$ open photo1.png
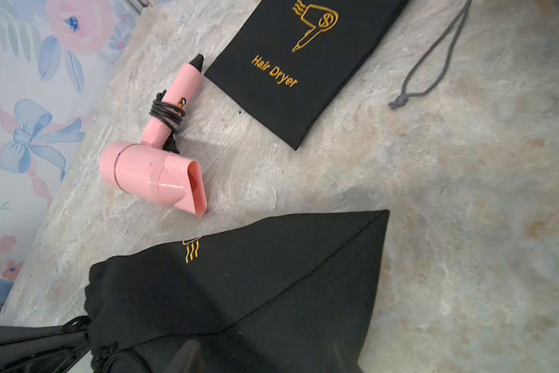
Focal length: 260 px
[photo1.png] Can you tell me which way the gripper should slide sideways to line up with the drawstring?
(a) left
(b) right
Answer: b
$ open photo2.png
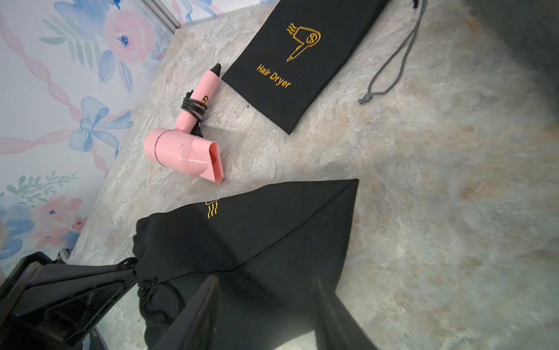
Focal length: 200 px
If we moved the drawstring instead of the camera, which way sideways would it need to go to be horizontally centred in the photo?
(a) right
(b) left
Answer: b
